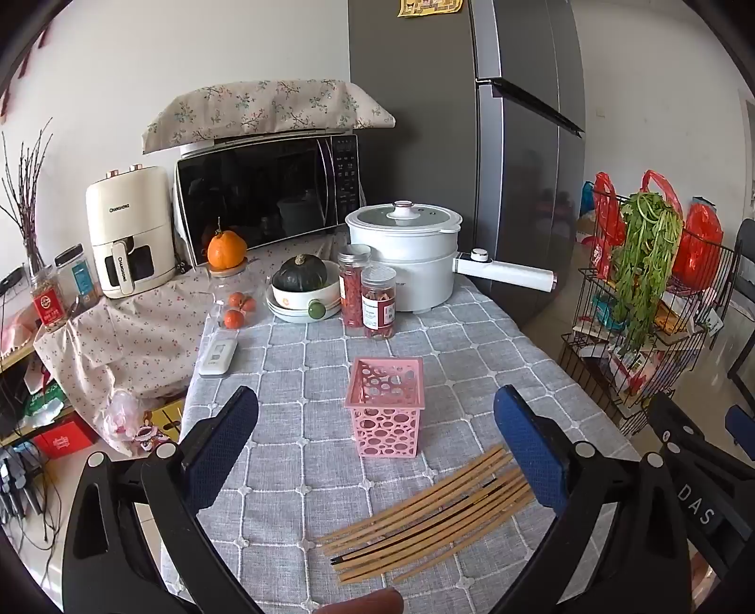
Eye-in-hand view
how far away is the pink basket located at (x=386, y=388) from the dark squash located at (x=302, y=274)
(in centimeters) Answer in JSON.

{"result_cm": 29.9}

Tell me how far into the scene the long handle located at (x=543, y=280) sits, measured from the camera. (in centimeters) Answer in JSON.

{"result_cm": 47.9}

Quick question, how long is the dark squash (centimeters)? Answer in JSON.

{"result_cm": 10.4}

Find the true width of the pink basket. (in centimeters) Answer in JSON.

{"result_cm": 7.3}

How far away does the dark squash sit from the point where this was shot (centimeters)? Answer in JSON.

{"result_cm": 53.9}

